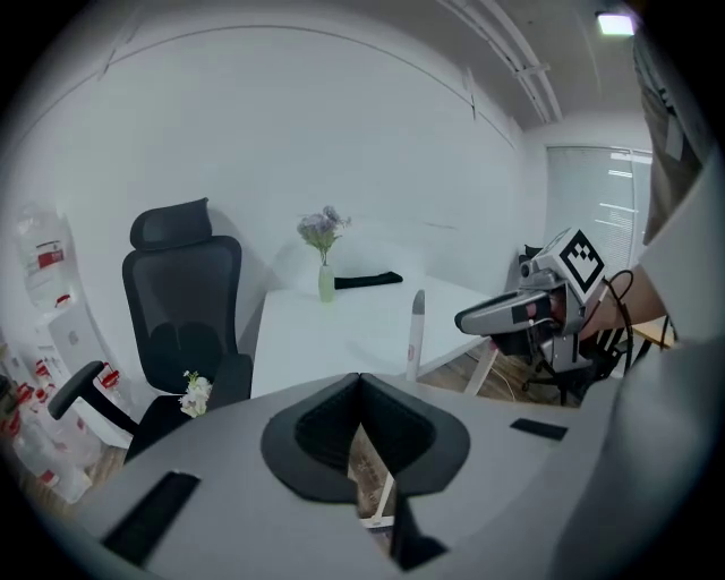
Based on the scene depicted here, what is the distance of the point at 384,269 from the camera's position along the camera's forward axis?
0.915m

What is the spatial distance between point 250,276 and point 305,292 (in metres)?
0.248

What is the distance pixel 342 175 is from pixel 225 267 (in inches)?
23.97

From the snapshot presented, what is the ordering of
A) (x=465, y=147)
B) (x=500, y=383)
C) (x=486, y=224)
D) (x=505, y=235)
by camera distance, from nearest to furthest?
(x=465, y=147), (x=500, y=383), (x=486, y=224), (x=505, y=235)

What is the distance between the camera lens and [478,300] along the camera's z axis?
2.065 feet

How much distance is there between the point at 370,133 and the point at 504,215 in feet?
4.993

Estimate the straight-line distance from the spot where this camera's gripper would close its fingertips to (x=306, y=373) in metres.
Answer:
0.219

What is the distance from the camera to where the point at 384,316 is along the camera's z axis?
0.501m

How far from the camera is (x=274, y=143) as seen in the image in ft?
1.702

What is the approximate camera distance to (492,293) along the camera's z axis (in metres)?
1.530

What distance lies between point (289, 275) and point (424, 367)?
2.100 ft

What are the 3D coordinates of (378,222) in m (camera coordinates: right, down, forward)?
(0.094, -0.339, 0.823)

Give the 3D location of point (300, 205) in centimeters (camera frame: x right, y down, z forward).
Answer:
(-24.9, -35.3, 65.2)

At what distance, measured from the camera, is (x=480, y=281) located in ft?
4.485

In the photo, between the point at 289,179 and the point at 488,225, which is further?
the point at 488,225

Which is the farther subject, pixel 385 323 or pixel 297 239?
pixel 297 239

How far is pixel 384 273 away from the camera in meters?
0.913

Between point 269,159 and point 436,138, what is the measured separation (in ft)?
3.174

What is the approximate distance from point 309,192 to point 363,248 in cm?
35.9

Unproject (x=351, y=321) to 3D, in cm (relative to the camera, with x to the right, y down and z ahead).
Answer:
(-2.4, 8.8, 47.2)

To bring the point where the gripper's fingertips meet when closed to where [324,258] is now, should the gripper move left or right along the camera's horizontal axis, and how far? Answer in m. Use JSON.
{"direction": "left", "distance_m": 0.129}

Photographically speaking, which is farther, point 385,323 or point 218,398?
point 385,323

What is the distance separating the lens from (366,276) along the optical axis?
2.848 ft

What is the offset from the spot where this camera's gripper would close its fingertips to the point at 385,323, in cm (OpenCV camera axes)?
(6.2, 4.0, 35.1)

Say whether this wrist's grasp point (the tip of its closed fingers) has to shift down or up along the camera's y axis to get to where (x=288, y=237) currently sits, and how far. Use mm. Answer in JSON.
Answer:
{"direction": "up", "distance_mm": 275}

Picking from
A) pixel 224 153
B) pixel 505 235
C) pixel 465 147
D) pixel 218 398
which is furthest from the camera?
pixel 505 235

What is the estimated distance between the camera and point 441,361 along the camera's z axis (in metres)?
0.325
